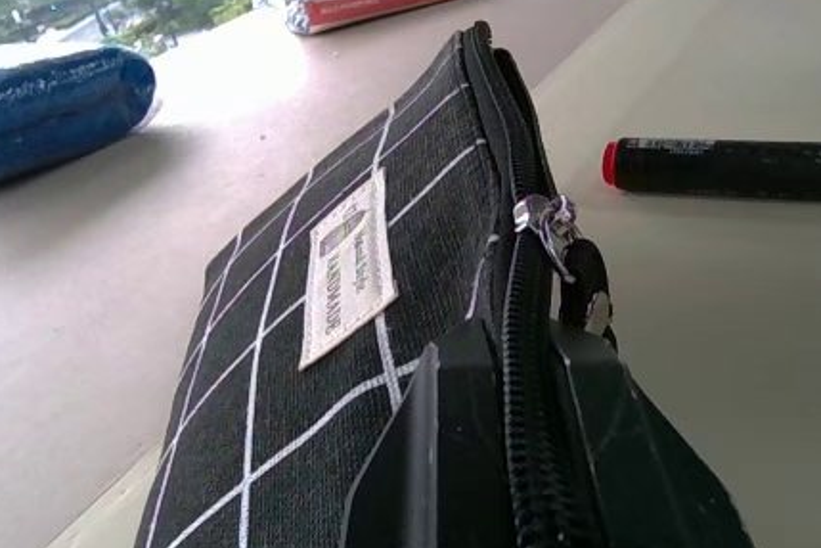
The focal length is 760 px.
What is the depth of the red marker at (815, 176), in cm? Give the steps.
True size ≈ 1.8 cm
Edges: (814, 201), (817, 143)
Size in pixels = √((817 − 814)² + (201 − 143)²) = 58 px
Distance from the camera = focal length × true size / size in pixels = 760 × 1.8 / 58 = 23.6 cm
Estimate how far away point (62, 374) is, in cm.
26.5
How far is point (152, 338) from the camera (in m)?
0.272
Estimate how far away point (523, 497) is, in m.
0.066
